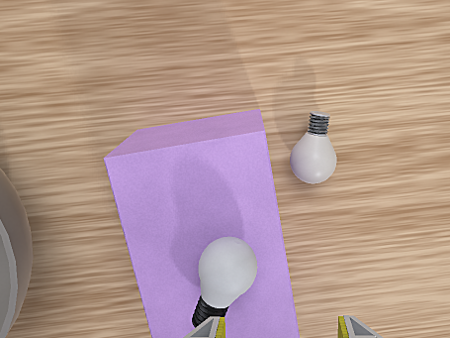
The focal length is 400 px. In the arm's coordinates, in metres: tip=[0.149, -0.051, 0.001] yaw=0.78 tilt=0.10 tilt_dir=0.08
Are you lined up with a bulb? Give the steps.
Bulb: at (224, 277)
Where the gripper would land: (267, 224)
Gap right in the image ≈ -0.020 m
Gap up in the image ≈ -0.010 m
Image right, in the arm's axes = (cos(yaw), sin(yaw)) = (cos(0.78), sin(0.78)) = (0.711, 0.703)
Image up, in the arm's axes = (-sin(yaw), cos(yaw)) = (-0.703, 0.711)
Move = gap right · image right + gap up · image up = -0.020 · (0.711, 0.703) + (-0.010) · (-0.703, 0.711) = (-0.007, -0.021) m
Target = tip + move = (0.149, -0.051) + (-0.007, -0.021) = (0.142, -0.072) m
Length of the move = √((-0.007)² + (-0.021)²) = 0.022 m
Lined up (within 0.02 m)? 0.022 ≥ 0.02, so no
